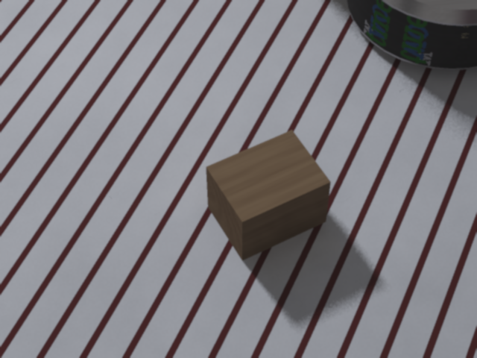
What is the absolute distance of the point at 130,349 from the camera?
35.0 cm

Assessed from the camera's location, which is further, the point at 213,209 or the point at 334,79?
the point at 334,79

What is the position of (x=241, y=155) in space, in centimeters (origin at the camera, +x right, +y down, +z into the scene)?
(0.1, -0.9, 36.8)

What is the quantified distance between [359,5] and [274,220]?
118 mm

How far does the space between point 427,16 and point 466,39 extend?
0.020m

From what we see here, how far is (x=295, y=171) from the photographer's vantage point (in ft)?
1.193

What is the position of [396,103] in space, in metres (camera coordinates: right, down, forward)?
(0.066, -0.032, 0.417)

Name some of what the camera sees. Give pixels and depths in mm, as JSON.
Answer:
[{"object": "block", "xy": [267, 194], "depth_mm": 358}]

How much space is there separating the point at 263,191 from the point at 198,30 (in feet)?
0.370

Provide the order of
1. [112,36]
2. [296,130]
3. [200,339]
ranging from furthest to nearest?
[112,36], [296,130], [200,339]

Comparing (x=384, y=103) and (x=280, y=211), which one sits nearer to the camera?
(x=280, y=211)

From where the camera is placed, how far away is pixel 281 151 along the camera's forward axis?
36.9 centimetres

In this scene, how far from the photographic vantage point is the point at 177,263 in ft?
1.216

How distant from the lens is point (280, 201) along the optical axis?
35.6cm

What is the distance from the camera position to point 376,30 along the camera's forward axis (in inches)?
16.70

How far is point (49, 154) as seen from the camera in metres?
0.401

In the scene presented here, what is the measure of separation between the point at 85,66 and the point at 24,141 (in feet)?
0.151

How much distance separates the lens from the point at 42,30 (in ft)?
1.452
